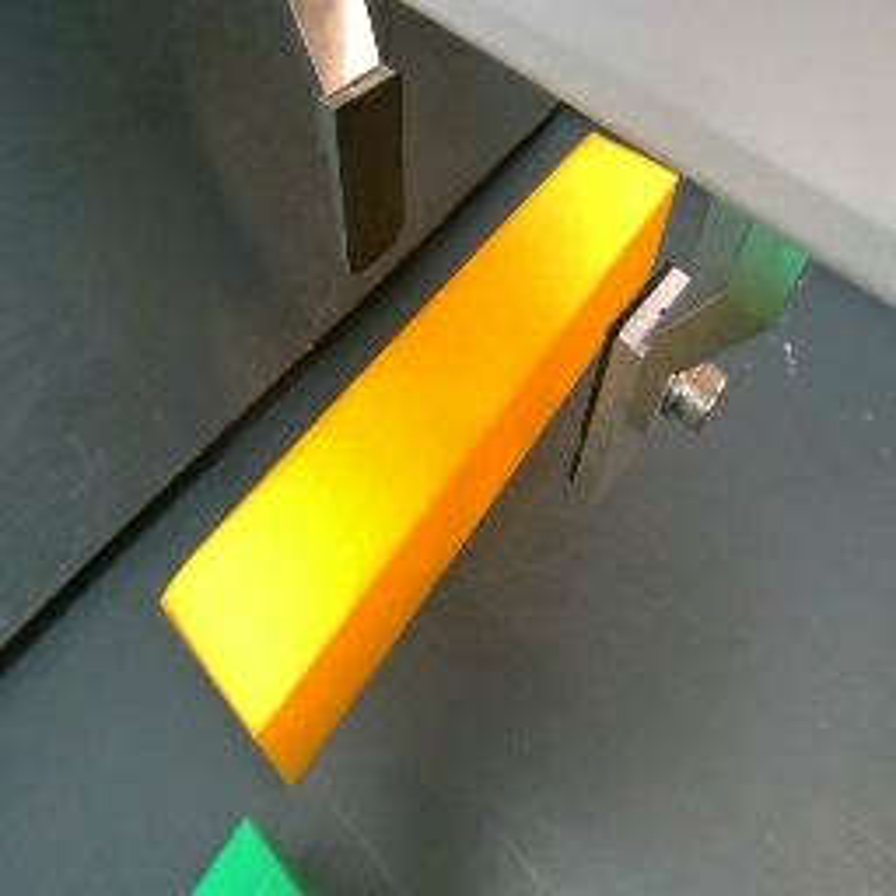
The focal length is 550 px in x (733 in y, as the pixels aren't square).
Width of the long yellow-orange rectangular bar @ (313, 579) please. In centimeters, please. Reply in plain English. To grasp the long yellow-orange rectangular bar @ (313, 579), the gripper must open about 5.3 cm.
